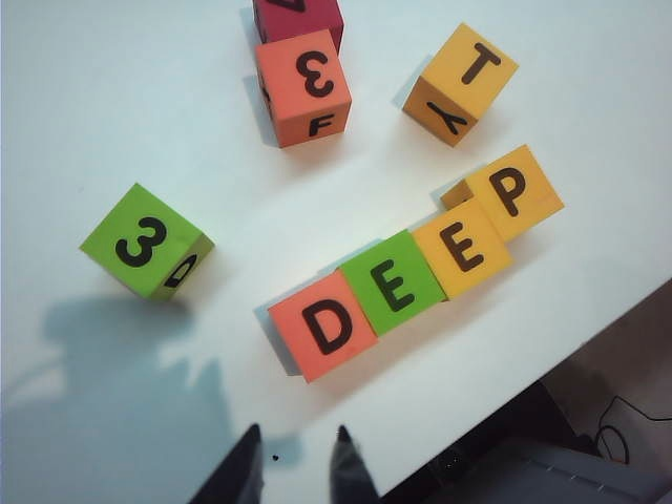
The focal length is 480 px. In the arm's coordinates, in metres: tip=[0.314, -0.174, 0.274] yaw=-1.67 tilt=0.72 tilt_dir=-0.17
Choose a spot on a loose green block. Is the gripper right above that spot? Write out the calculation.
Loose green block: pixel (148, 242)
Spot straight below the gripper: (307, 382)
Error right in the picture ~ -0.095 m
Error up in the picture ~ 0.081 m
Picture right, in the arm's axes = (cos(yaw), sin(yaw)) = (cos(-1.67), sin(-1.67)) = (-0.099, -0.995)
Picture up, in the arm's axes = (-sin(yaw), cos(yaw)) = (0.995, -0.099)
Move = error right * picture right + error up * picture up = -0.095 * (-0.099, -0.995) + 0.081 * (0.995, -0.099) = (0.090, 0.087) m
New position = tip + move = (0.314, -0.174) + (0.090, 0.087) = (0.404, -0.087) m
Length of the move = sqrt(0.090**2 + 0.087**2) = 0.125 m
Lined up (within 0.02 m)? 0.125 >= 0.02, so no
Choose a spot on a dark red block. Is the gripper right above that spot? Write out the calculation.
Dark red block: pixel (299, 17)
Spot straight below the gripper: (307, 382)
Error right in the picture ~ -0.014 m
Error up in the picture ~ 0.234 m
Picture right, in the arm's axes = (cos(yaw), sin(yaw)) = (cos(-1.67), sin(-1.67)) = (-0.099, -0.995)
Picture up, in the arm's axes = (-sin(yaw), cos(yaw)) = (0.995, -0.099)
Move = error right * picture right + error up * picture up = -0.014 * (-0.099, -0.995) + 0.234 * (0.995, -0.099) = (0.234, -0.009) m
New position = tip + move = (0.314, -0.174) + (0.234, -0.009) = (0.548, -0.183) m
Length of the move = sqrt(0.234**2 + (-0.009)**2) = 0.234 m
Lined up (within 0.02 m)? 0.234 >= 0.02, so no
